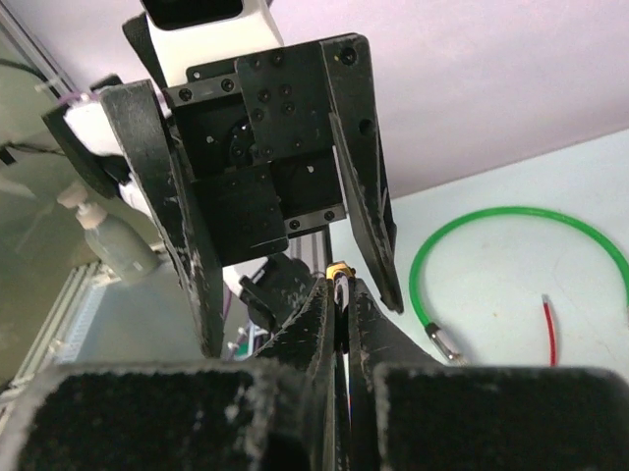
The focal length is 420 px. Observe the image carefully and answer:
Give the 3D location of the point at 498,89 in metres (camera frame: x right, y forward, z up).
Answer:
(0.319, 0.709, 0.253)

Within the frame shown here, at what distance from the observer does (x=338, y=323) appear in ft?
0.341

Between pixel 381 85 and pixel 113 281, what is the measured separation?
65.8 centimetres

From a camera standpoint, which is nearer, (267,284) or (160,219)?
(160,219)

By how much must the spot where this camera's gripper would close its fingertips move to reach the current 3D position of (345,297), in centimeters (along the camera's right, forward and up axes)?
(-0.1, -2.9, 0.0)

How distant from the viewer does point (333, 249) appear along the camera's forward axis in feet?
2.396

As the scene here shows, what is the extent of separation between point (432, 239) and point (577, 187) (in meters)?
0.242

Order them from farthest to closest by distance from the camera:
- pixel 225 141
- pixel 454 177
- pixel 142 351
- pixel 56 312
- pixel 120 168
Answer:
pixel 56 312 > pixel 454 177 > pixel 142 351 > pixel 120 168 > pixel 225 141

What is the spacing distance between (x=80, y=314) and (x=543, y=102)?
958 mm

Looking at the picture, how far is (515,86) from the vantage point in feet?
2.316

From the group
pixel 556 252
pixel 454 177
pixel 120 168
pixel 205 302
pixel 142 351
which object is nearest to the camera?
pixel 205 302

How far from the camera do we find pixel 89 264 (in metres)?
0.979

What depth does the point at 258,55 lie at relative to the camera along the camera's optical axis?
0.191m

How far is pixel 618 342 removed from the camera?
454mm

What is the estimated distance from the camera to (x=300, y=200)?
0.229m

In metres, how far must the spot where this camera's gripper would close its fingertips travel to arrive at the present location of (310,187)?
0.090

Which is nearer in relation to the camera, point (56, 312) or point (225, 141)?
point (225, 141)

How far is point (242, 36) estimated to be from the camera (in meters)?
0.191

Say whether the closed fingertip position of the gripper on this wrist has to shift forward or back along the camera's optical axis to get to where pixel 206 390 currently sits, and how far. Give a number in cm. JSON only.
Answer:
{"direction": "back", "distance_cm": 11.5}

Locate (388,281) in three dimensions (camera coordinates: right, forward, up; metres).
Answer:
(0.029, 0.163, -0.018)

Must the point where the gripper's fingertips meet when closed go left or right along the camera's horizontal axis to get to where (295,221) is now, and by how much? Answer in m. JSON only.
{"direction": "left", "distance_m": 0.020}

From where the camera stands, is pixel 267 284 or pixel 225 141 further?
pixel 267 284

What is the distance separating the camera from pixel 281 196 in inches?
8.89

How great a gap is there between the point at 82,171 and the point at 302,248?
34.8 centimetres

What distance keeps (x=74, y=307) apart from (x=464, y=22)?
89.0cm

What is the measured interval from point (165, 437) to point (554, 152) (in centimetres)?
82.4

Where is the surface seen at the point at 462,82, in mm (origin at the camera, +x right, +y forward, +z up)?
(252, 701, 260)
